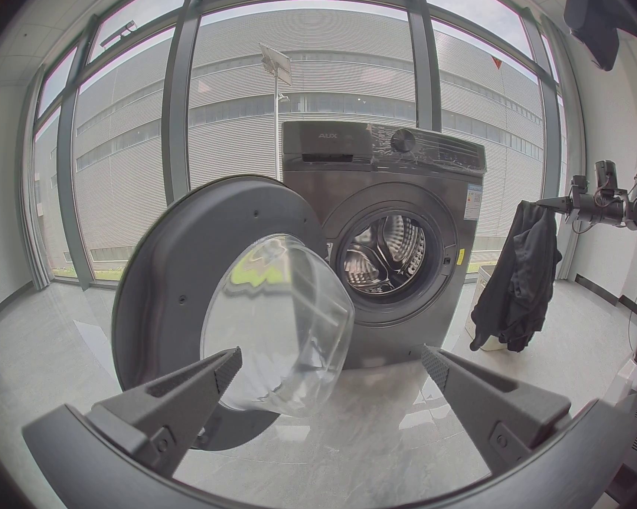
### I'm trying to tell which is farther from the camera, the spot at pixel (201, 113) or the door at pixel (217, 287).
spot at pixel (201, 113)

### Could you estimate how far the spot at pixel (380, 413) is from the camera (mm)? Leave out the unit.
514

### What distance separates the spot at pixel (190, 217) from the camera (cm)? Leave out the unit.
15.9

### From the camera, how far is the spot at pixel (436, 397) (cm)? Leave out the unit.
52.8

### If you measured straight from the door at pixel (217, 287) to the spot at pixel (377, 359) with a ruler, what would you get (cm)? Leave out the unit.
68.6

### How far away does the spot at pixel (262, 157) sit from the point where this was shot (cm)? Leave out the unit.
101.7

